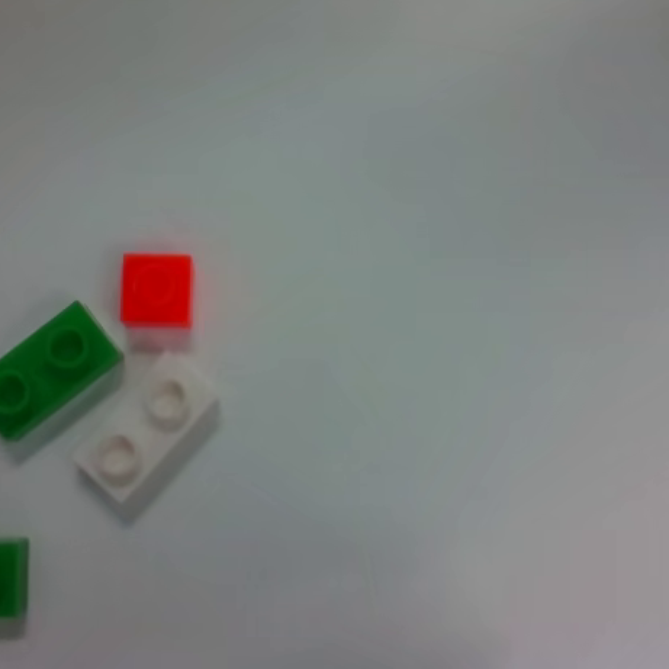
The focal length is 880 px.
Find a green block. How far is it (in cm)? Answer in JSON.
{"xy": [44, 369], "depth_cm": 19.3}
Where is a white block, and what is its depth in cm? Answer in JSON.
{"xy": [147, 430], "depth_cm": 19.0}
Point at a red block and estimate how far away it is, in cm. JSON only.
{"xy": [156, 288], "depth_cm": 19.5}
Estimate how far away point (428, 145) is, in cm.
20.6
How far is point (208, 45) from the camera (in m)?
0.210
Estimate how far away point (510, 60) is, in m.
0.208
